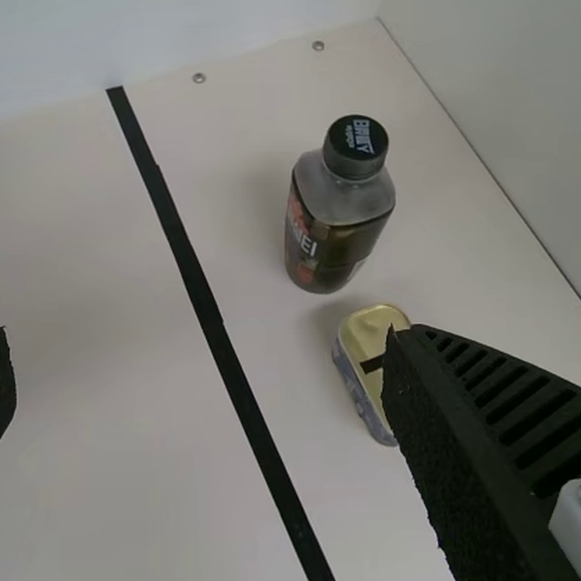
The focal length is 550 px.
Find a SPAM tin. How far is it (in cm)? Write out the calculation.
Location: (362, 341)
Endpoints: (362, 418), (374, 305)
Apparent size = √((374 - 362)² + (418 - 305)²) = 114 px
Real size ≈ 8.8 cm
Depth = focal length × real size / apparent size = 550 × 8.8 / 114 = 42.5 cm
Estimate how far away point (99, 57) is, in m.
0.539
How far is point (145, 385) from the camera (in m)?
0.441
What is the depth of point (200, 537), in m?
0.394
